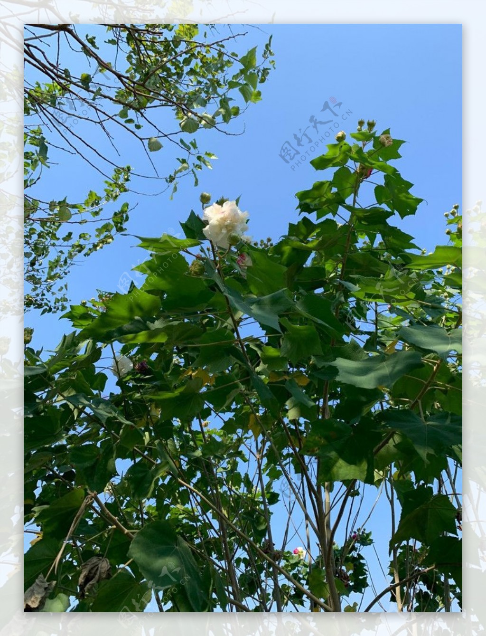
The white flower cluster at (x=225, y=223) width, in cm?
About 10.4 centimeters
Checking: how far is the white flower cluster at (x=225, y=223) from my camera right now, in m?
About 1.569 meters
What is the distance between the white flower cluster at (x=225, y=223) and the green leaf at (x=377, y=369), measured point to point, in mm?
About 422 millimeters
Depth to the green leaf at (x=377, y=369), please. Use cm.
About 148.7 centimeters
